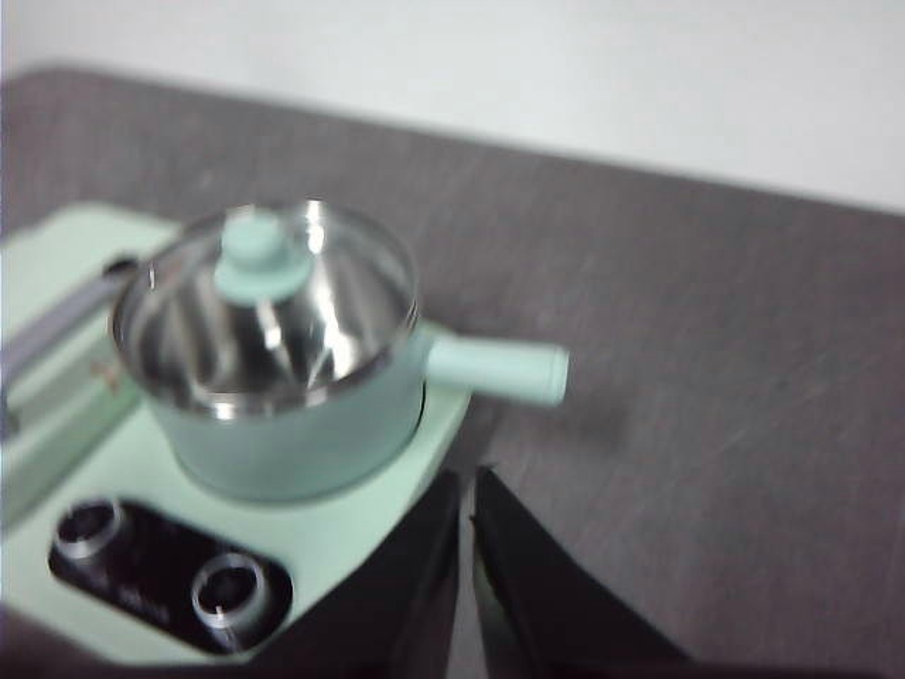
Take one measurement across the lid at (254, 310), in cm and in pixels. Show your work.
Physical size ≈ 15.3 cm
Endpoints: (116, 342), (414, 274)
Size in the image = sqrt((414 - 116)^2 + (342 - 274)^2) = 306 px
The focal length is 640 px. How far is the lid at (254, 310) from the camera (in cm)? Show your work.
Depth = focal length * physical size / size in the image = 640 * 15.3 / 306 = 32.0 cm
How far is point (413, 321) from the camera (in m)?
0.33
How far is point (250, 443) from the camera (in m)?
0.31
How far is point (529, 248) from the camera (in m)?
0.60
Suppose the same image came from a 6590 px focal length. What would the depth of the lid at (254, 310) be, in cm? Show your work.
Depth = focal length * physical size / size in the image = 6590 * 15.3 / 306 = 329.5 cm
